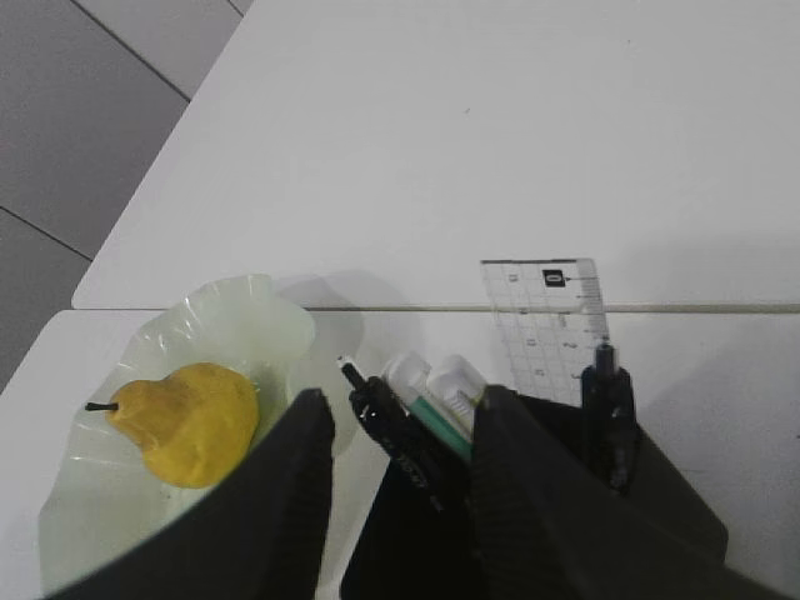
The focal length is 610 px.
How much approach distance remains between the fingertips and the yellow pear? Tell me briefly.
19.3 cm or so.
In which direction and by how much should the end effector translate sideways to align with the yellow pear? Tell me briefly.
11.4 cm left or so.
